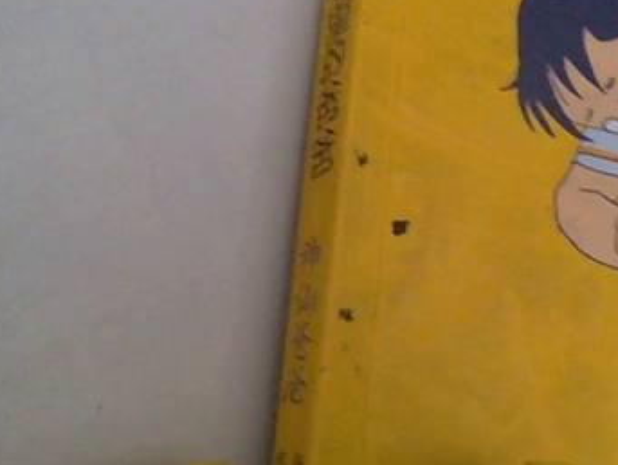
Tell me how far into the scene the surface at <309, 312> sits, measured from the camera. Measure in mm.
95 mm
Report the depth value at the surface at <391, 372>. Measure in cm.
9.5 cm
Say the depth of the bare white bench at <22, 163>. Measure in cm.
8.8 cm
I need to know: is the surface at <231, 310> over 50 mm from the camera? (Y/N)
Y
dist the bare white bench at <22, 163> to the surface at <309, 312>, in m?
0.040 m
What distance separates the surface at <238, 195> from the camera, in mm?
104 mm
